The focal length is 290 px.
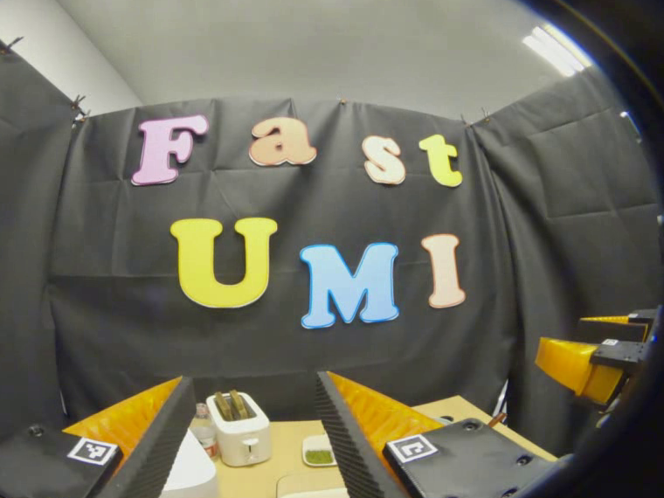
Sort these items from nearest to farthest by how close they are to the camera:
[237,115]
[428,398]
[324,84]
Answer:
1. [428,398]
2. [237,115]
3. [324,84]

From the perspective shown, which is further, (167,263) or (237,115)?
(237,115)

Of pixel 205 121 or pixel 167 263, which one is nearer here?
pixel 167 263

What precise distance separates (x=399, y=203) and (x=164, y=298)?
0.92m

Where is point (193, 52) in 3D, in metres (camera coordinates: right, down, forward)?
(-0.997, -1.958, 1.613)

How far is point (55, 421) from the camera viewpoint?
16.42 inches

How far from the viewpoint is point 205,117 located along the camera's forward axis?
92.5cm

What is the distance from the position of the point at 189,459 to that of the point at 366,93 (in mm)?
3078

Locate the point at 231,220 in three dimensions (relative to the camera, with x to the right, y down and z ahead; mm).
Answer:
(-326, -109, 872)

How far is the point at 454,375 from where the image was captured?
2.857 feet

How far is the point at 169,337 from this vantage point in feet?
2.46

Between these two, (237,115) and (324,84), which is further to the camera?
(324,84)

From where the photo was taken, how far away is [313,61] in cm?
195.8

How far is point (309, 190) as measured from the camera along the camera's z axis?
3.137ft

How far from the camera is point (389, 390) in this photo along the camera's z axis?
2.809ft

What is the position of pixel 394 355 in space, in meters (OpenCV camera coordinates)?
(0.238, 0.407, 0.897)

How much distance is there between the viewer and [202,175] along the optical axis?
0.87 meters

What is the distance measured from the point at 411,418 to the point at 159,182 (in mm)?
1037

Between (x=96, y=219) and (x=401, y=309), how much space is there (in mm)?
1152

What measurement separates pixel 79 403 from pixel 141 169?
109.8 cm

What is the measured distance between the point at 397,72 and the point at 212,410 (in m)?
2.95

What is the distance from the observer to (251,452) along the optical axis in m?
0.48

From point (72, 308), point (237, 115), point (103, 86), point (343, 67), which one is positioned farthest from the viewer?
point (343, 67)
